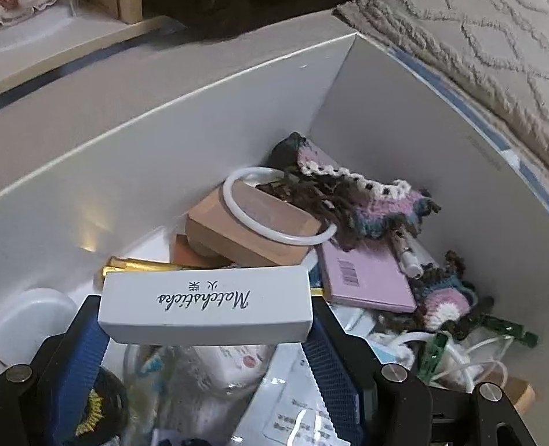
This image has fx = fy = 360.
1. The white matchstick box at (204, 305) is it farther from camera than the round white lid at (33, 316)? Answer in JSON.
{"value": false}
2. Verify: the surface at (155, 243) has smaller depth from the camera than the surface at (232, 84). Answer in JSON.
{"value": false}
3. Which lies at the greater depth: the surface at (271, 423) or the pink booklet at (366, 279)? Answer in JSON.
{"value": "pink booklet at (366, 279)"}
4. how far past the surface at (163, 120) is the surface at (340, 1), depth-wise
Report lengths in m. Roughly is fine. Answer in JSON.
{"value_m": 0.39}
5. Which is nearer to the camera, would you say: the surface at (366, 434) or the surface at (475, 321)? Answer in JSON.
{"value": "surface at (366, 434)"}
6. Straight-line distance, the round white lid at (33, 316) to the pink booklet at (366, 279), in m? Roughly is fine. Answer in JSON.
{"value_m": 0.20}
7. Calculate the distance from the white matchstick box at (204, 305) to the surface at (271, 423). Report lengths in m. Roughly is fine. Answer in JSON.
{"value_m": 0.08}
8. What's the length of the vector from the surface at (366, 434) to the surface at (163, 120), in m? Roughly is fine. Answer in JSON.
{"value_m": 0.14}
